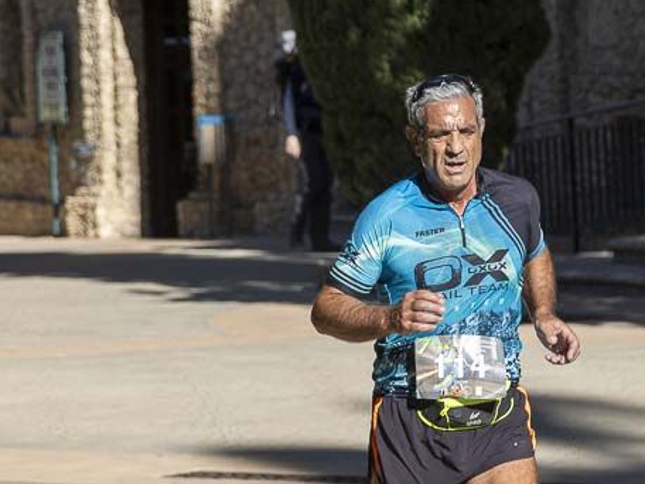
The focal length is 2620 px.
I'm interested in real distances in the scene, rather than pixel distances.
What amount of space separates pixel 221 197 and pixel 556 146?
16.7 feet

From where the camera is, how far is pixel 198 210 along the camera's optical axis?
29.6m

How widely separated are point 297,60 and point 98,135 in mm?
6618

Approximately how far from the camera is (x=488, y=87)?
20915 mm

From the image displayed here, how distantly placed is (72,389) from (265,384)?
44.4 inches

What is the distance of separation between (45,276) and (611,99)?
5784mm

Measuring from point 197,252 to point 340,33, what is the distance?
617 cm

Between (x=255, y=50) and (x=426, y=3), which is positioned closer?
(x=426, y=3)

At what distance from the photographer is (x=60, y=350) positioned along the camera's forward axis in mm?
17776

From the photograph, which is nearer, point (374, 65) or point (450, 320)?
point (450, 320)

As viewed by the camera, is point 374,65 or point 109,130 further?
point 109,130

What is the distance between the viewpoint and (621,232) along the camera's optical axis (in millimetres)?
23973

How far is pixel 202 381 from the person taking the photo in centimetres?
1556

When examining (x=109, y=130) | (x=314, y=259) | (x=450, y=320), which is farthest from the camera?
(x=109, y=130)

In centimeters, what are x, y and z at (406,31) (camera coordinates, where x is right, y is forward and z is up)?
(67, 2091, 167)

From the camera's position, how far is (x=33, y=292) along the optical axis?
22.9m

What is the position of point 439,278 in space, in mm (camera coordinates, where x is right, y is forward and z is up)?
(279, 6275, -86)

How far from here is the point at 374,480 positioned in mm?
6474

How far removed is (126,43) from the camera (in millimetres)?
30326

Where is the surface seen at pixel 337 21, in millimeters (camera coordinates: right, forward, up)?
(122, 21295, 1782)

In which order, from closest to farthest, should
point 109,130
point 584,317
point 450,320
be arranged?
point 450,320 → point 584,317 → point 109,130

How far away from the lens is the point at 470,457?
631cm

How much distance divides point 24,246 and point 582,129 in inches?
292
